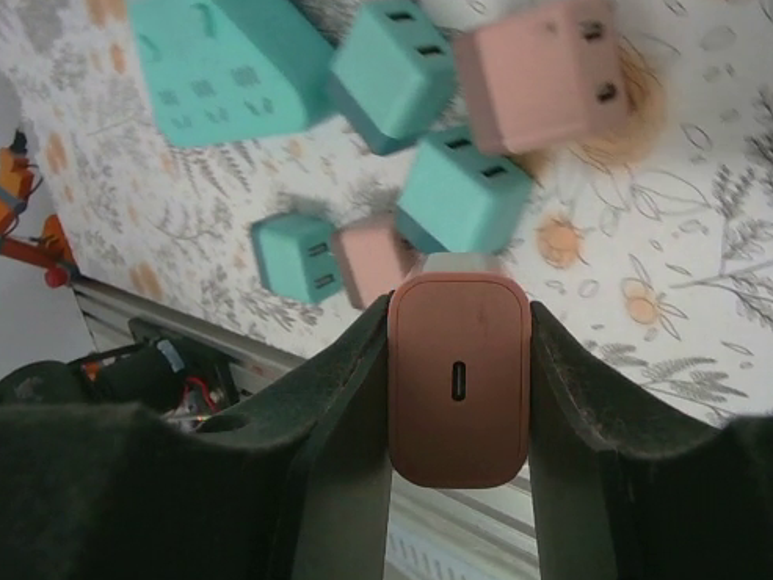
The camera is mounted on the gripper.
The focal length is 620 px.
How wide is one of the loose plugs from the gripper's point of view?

5 cm

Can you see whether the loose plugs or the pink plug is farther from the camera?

The loose plugs

